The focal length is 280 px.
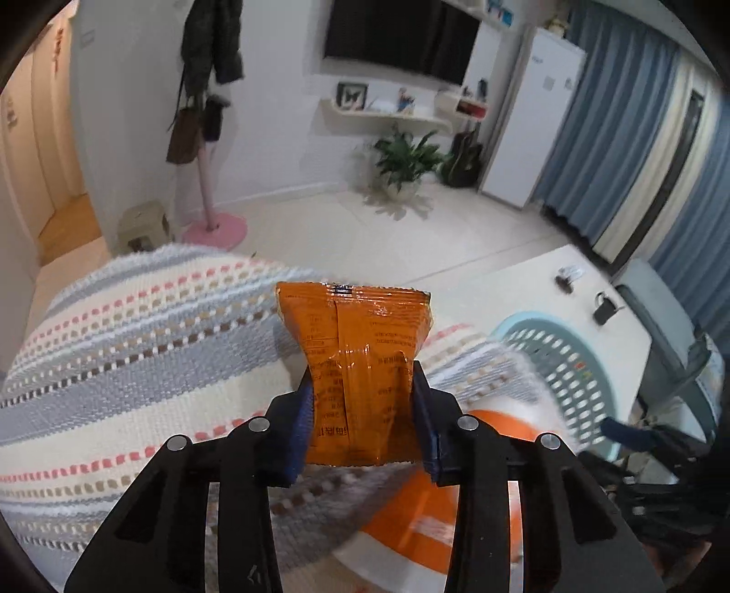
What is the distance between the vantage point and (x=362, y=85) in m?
1.277

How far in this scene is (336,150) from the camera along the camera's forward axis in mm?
1561

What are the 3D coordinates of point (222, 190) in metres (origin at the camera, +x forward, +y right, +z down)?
(1.360, -0.812, -0.632)

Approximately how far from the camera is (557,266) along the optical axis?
973 mm

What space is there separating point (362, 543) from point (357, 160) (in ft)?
6.255

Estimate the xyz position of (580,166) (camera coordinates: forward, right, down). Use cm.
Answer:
(172.3, 190.6, -119.7)

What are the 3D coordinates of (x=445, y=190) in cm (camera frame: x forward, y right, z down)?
(210.9, 65.4, -90.6)

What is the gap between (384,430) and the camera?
0.099 m

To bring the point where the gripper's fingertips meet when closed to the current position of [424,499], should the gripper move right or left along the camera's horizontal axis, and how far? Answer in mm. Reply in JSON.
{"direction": "right", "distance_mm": 27}

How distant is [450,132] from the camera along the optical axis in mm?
1803

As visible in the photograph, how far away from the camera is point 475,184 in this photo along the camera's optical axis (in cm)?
227.6

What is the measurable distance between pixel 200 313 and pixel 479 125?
248.0 cm

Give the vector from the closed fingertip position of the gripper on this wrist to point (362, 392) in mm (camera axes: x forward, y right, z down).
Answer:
(-29, -1, -1)

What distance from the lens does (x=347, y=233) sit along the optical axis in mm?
1487

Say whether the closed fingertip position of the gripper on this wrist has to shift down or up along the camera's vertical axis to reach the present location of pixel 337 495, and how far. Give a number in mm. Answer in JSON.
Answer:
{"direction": "down", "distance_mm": 71}

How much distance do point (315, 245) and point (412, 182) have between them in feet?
2.646

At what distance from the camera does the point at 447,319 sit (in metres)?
0.222

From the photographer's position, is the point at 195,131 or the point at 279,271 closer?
the point at 279,271

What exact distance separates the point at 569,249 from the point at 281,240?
1462mm

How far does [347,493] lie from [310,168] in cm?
174.3

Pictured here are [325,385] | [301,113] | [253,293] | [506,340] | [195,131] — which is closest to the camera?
[325,385]

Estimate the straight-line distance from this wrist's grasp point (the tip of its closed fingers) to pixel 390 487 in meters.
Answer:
0.071

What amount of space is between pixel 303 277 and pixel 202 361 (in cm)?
10.3

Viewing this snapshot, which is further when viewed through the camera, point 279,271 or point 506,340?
point 506,340

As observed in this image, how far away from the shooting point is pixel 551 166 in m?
1.929

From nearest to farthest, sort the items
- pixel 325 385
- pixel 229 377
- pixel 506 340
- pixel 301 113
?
pixel 325 385
pixel 229 377
pixel 506 340
pixel 301 113

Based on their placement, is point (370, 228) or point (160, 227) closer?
point (160, 227)
